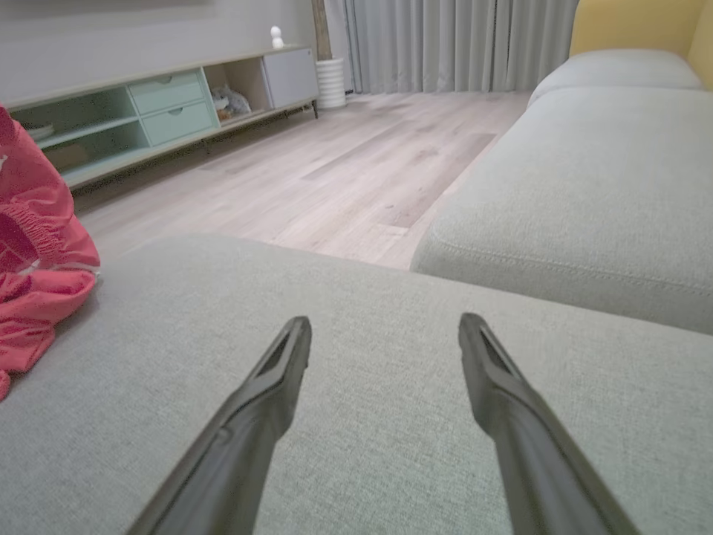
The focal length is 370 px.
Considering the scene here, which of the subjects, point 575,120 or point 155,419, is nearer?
point 155,419

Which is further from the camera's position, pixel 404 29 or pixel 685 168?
pixel 404 29

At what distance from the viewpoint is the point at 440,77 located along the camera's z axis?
342.3 centimetres

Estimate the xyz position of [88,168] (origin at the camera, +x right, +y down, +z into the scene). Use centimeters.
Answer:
(-127.7, -46.9, 183.5)

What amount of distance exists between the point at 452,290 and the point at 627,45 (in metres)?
2.595

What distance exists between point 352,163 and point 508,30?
2.114 m

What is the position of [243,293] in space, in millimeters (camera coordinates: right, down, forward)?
(-110, 26, 365)

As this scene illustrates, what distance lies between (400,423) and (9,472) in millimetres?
252

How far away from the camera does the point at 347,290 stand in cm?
35.2

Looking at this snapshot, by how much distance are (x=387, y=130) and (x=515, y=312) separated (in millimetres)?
2342

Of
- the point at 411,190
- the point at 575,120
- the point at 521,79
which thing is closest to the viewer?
the point at 575,120

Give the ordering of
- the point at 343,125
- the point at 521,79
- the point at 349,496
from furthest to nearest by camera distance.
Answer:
the point at 521,79 > the point at 343,125 > the point at 349,496

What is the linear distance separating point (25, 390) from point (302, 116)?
10.529 ft

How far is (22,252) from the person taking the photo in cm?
33.9

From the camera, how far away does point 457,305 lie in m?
0.315

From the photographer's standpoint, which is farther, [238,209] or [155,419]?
[238,209]

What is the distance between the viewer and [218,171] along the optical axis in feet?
6.926

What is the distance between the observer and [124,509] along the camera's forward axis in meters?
0.193

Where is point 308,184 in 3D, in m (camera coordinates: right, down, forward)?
(-0.220, -0.380, 1.755)

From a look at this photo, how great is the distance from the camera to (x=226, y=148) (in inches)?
99.97

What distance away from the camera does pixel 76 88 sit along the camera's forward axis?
67.65 inches

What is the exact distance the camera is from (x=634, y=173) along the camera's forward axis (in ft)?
1.701

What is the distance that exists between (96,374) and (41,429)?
5.1 centimetres
